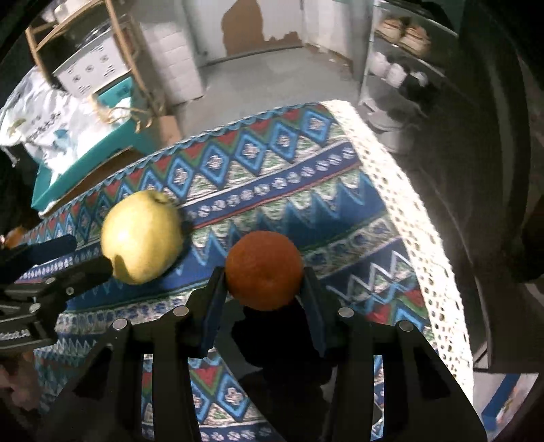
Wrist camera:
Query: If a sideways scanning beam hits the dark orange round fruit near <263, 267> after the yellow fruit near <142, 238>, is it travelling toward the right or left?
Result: right
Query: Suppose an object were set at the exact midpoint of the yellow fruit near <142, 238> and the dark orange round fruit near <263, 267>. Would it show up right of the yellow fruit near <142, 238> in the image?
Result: yes
